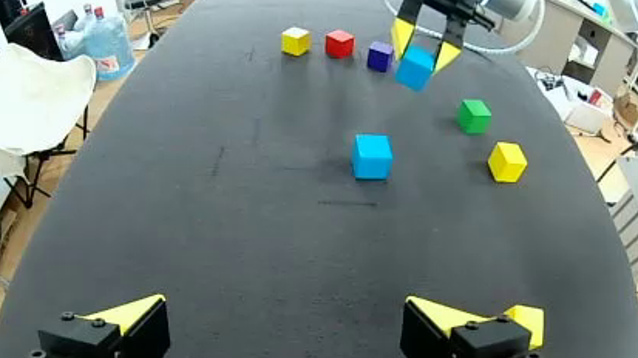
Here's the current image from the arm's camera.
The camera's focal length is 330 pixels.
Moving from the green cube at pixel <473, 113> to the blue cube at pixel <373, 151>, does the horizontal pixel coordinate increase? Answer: no
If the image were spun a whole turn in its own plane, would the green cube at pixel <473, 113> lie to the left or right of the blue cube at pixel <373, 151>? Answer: right
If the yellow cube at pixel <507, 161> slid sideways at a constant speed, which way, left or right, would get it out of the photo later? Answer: left
